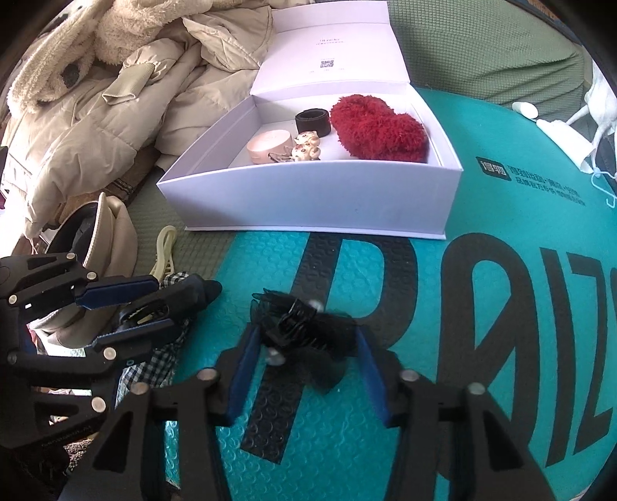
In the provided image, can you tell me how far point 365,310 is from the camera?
0.137 m

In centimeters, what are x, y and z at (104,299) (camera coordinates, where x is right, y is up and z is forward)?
(-14.1, -2.3, 12.1)

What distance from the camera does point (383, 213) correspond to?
5.73 inches

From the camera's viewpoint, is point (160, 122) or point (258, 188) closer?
point (258, 188)

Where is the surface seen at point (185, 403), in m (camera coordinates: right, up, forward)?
(-0.038, -0.043, 0.059)

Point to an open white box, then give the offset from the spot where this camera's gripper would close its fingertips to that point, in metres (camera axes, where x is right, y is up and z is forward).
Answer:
(309,204), offset (0.000, 0.078, 0.024)

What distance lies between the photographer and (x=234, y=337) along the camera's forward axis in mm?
142

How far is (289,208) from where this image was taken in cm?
16.0

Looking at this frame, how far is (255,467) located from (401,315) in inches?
4.84

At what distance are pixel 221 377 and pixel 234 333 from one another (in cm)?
7.1

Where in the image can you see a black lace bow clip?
[309,327]

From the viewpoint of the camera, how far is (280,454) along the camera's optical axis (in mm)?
98

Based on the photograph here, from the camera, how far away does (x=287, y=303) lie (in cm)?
12.1

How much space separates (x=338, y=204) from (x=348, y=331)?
79 millimetres

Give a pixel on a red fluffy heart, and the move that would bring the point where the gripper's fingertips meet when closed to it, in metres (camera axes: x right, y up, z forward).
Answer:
(379, 129), offset (0.058, 0.148, 0.034)

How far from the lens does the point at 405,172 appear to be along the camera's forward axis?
0.378 feet

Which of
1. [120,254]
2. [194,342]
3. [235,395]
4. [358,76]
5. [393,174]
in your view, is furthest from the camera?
[358,76]

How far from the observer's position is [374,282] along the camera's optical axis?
5.74 inches

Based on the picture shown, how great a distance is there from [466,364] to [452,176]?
0.350ft

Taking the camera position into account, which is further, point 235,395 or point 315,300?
point 315,300
